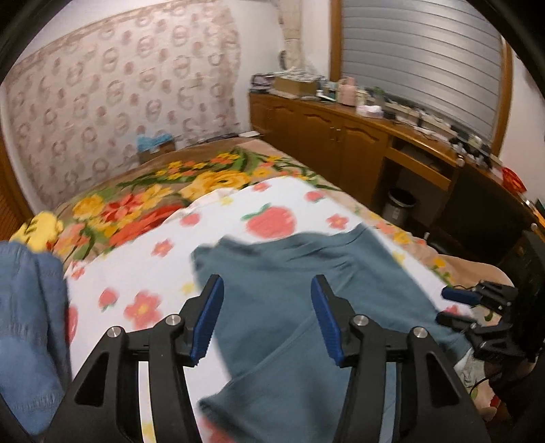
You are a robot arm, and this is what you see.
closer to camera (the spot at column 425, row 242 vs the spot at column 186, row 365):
The spot at column 186, row 365.
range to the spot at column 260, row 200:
371 mm.
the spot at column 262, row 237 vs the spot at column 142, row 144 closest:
The spot at column 262, row 237.
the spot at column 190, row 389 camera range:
153 mm.
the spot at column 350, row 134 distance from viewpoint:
1183 mm.
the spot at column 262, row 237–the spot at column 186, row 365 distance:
248 mm.
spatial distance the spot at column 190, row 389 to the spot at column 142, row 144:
1889 mm.
